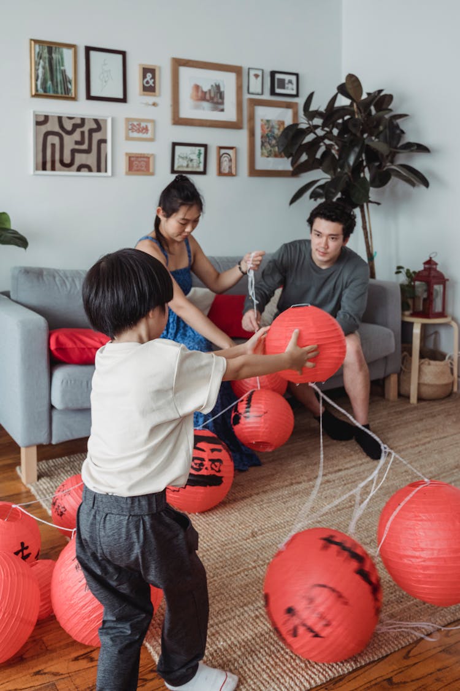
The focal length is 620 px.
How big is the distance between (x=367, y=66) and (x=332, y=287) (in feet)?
6.37

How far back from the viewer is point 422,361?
3.57m

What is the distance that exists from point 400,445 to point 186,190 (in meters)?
1.52

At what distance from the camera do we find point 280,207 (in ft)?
13.3

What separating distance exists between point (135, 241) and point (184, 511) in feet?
6.04

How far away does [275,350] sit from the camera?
1.69m

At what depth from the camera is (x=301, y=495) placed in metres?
2.37

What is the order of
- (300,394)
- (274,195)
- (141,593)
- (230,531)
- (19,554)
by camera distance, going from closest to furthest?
(141,593) → (19,554) → (230,531) → (300,394) → (274,195)

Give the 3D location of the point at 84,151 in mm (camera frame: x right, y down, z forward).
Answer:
(-765, -1023, 3281)

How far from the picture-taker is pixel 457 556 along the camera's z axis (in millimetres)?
1393

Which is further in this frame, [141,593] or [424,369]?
[424,369]

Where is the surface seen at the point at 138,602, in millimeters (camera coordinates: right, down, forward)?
(-194, 546, 1322)

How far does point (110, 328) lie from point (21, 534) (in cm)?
77

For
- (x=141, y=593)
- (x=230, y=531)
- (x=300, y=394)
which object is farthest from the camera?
(x=300, y=394)

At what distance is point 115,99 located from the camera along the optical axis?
10.9ft

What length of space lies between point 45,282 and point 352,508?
1.71 metres

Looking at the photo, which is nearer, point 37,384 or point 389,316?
point 37,384

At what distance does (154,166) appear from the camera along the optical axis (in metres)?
3.51

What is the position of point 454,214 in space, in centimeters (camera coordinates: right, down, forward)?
(131, -77, 364)

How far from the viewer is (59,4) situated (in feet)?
10.3

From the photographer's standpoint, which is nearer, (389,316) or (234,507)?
(234,507)

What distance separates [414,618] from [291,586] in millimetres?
480

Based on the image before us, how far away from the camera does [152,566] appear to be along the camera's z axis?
4.05 ft
